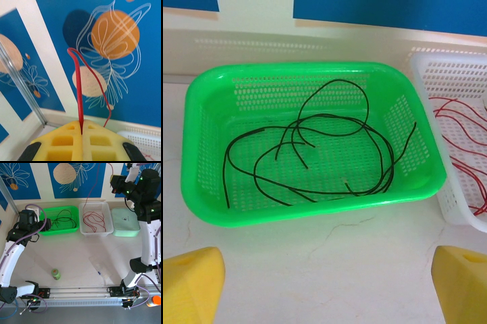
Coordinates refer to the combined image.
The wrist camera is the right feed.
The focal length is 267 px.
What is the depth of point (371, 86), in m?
0.505
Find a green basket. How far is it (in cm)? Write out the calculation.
Location: (202, 101)
Edges: (183, 153), (426, 117)
Size in the image = √((426 - 183)² + (153 - 117)²) = 246 px
Actual size ≈ 36.9 cm
Depth = focal length × actual size / size in the image = 267 × 36.9 / 246 = 40.0 cm
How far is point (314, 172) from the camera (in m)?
0.464
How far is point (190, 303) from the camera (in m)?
0.073
